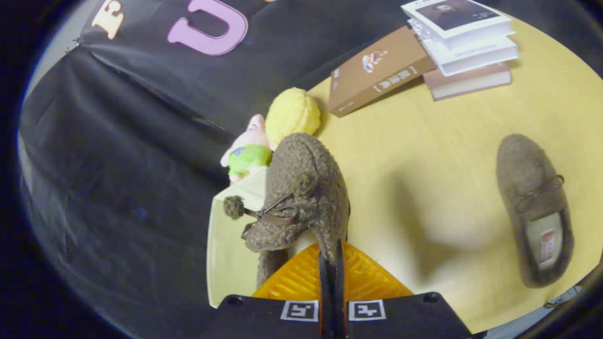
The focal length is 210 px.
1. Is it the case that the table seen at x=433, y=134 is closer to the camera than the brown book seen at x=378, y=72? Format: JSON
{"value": true}
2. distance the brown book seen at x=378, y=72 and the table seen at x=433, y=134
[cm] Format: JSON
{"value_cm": 19.4}
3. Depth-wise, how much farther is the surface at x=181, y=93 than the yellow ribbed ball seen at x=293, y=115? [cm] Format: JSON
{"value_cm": 37.0}
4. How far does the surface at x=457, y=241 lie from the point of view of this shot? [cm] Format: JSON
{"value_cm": 23.5}
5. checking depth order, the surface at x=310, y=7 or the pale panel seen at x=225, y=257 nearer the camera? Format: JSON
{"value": "pale panel seen at x=225, y=257"}
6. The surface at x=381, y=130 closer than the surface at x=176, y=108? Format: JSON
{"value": true}
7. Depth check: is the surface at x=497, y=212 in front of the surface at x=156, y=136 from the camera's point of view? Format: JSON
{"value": true}
